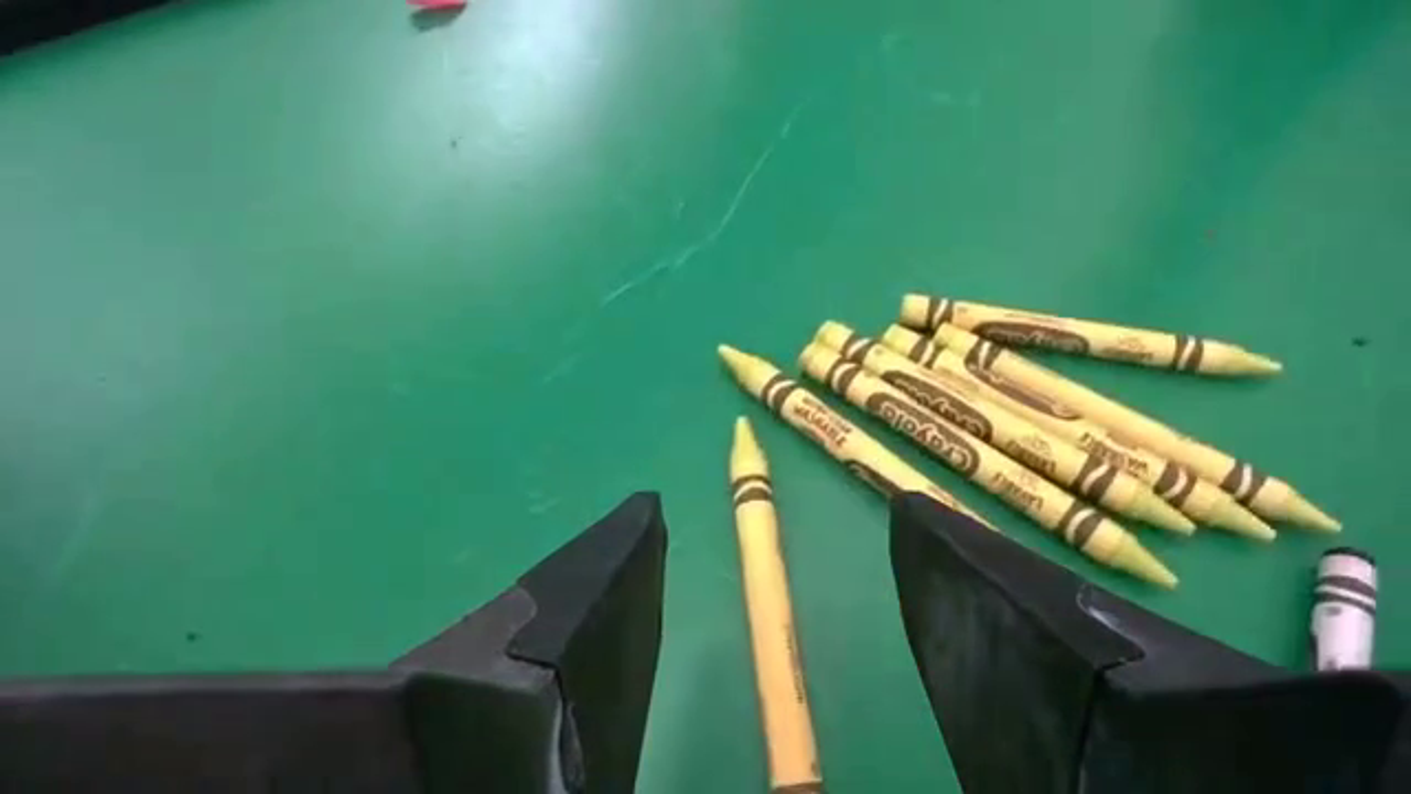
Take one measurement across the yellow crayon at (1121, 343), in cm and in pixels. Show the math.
Physical span ~ 9.7 cm
Opposite edges: (903, 309), (1280, 368)
Apparent span = sqrt((1280 - 903)**2 + (368 - 309)**2) = 382 px
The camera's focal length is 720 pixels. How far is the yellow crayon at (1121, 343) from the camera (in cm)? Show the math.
Distance = focal length * physical span / apparent span = 720 * 9.7 / 382 = 18.3 cm
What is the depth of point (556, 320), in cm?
21.0
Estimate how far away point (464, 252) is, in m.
0.231
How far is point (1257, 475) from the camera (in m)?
0.160
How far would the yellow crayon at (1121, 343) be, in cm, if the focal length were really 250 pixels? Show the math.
Distance = focal length * physical span / apparent span = 250 * 9.7 / 382 = 6.3 cm
